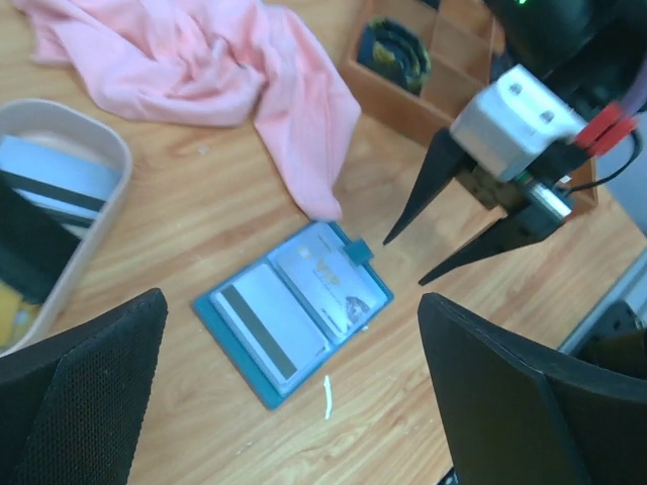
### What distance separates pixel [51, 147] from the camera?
32.7 cm.

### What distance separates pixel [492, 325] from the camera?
11.6 cm.

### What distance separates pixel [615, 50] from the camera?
27.8 cm.

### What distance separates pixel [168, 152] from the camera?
37.9 cm.

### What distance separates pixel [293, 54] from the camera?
45.6 cm.

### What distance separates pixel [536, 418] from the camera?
8.2 cm.

